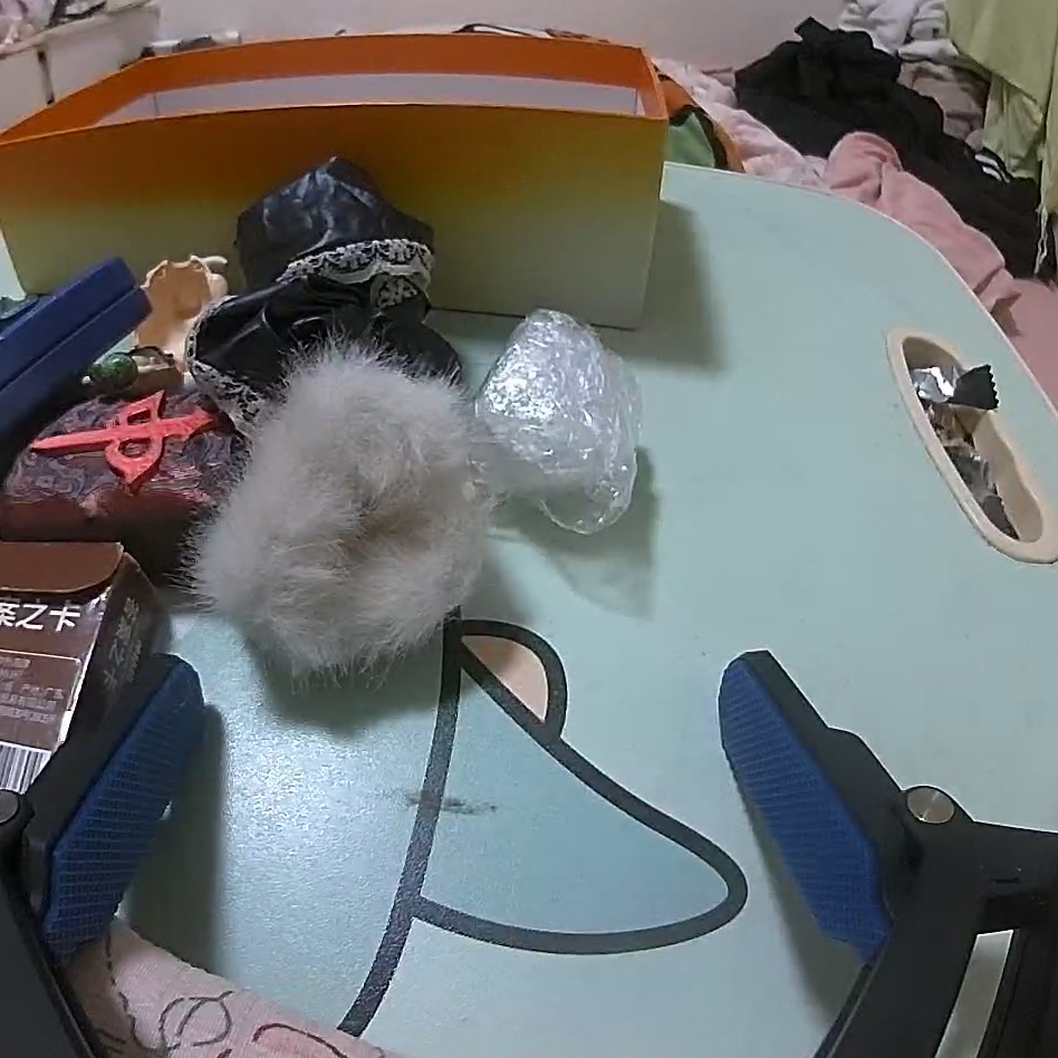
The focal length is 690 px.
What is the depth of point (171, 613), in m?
0.13
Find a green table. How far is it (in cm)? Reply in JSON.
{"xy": [796, 517], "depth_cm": 14.6}
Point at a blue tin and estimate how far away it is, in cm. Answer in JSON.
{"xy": [36, 375], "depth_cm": 13.1}
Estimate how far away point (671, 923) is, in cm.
8.6
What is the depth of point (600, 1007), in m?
0.08
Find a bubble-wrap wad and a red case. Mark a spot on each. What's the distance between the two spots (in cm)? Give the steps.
Bubble-wrap wad: at (561, 419), depth ≈ 12.8 cm
Red case: at (113, 462), depth ≈ 12.3 cm
Offset across the image ≈ 8.7 cm
Depth offset = 12.8 − 12.3 = 0.5 cm
Straight-line distance = √(offset across the image² + depth offset²) = √(8.7² + 0.5²) = 8.7 cm
